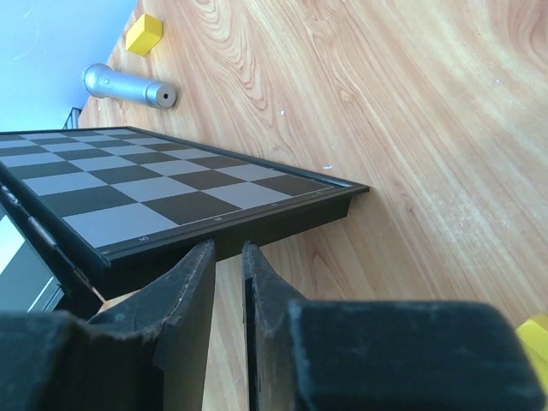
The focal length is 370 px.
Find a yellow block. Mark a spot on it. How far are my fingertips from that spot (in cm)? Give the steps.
Where the fingertips would meet: pixel (227, 248), depth ~ 14.9 cm
Yellow block: pixel (143, 36), depth ~ 45.2 cm
Ahead = object depth - fingertip depth = 45.2 - 14.9 = 30.3 cm
Right of the fingertips ~ -11.6 cm
Down from the fingertips ~ -22.4 cm
Straight-line distance = sqrt(ahead**2 + right**2 + down**2) = sqrt(30.3**2 + (-11.6)**2 + (-22.4)**2) = 39.4 cm
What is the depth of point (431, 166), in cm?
19.3
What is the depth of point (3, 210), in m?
0.18
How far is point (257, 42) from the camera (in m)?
0.31
